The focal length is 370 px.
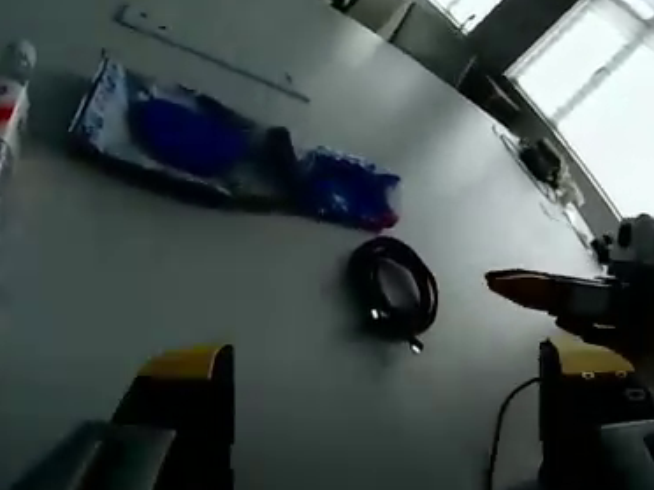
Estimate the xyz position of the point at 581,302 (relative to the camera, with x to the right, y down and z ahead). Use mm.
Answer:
(190, 53, 235)

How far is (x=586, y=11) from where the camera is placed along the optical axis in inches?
73.85

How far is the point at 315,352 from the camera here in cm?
27.1

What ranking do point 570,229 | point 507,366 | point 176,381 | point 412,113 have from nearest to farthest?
point 176,381 → point 507,366 → point 412,113 → point 570,229

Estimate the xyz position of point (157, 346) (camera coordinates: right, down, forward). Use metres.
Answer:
(-0.103, 0.064, 0.202)

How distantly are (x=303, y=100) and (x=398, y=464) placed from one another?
1.445 feet

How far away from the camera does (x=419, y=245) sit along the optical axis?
44.9 centimetres

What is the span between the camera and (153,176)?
0.265m

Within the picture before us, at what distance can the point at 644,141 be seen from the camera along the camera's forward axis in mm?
1605

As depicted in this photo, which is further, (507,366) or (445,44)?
(445,44)

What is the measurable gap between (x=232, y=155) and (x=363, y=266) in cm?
15.4

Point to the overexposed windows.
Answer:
(640, 83)

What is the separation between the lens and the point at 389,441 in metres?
0.254

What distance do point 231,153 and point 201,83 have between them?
115 mm

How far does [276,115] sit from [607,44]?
8.872 feet

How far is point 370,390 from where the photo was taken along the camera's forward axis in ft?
0.905

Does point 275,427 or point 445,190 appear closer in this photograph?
point 275,427

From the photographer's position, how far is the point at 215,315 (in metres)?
0.241
